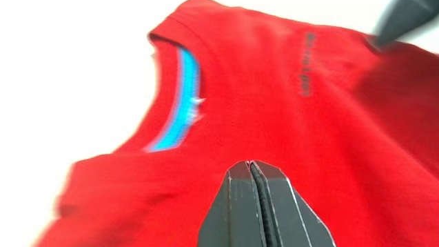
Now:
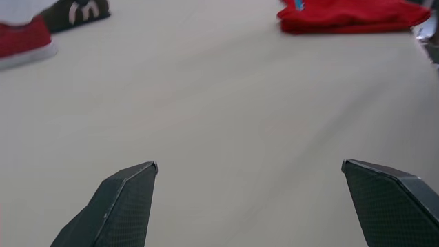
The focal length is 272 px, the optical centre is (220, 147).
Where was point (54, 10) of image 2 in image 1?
out of view
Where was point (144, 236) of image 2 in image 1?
on the gripper
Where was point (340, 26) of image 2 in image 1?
out of view
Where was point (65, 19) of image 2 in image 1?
out of view
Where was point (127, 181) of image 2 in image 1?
on the gripper
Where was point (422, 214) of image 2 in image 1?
on the gripper
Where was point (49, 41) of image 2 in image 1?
out of view
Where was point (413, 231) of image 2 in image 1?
on the gripper
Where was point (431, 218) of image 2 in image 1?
on the gripper
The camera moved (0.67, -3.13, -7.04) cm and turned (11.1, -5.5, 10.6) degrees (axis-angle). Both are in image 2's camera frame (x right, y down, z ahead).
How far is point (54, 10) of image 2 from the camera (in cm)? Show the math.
Match in image 1: out of view, so can't triangulate
Depth by eye ≈ 56.7 cm
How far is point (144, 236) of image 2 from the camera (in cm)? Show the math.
Match in image 1: it moves with the camera, so can't triangulate
Depth by eye ≈ 8.6 cm
